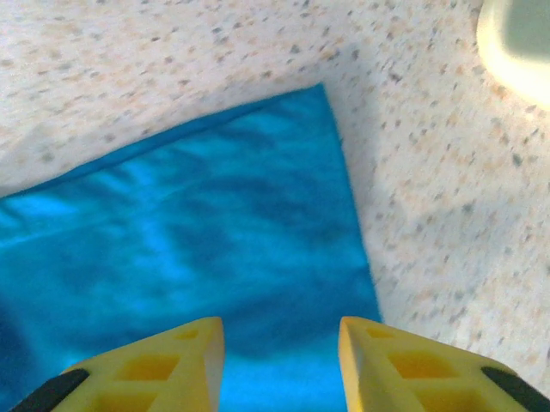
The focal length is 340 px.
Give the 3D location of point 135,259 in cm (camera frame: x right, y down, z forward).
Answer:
(-5.8, 2.1, 13.8)

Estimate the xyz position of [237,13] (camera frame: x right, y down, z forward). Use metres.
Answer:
(-0.015, -0.078, 0.132)

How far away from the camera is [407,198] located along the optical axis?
0.133 m

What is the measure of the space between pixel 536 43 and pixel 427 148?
0.160 feet

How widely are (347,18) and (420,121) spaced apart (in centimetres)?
4.9

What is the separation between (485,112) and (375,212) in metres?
0.058

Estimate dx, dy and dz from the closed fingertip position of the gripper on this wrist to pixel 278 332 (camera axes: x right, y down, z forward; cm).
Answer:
(-0.1, 1.5, 4.3)

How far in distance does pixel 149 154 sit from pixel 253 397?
10.8 cm

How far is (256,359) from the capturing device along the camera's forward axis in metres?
0.136

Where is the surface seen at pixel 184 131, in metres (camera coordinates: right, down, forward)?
(-0.037, -0.031, 0.135)

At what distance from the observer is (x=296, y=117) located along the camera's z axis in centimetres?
13.2

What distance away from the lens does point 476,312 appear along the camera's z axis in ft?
0.441

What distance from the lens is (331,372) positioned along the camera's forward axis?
0.135 m

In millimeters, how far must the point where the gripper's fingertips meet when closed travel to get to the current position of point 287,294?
42

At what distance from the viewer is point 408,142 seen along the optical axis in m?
0.132

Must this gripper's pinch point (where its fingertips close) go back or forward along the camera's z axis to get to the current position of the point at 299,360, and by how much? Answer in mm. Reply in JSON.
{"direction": "forward", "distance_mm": 42}

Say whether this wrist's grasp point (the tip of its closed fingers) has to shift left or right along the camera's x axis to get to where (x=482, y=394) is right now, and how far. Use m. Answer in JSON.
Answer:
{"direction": "right", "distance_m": 0.033}

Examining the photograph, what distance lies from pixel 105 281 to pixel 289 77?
4.41 inches

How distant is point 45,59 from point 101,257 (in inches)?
3.33

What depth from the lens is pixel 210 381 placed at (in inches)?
3.04

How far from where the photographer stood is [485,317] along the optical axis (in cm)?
13.4

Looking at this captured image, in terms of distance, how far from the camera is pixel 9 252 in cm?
13.9
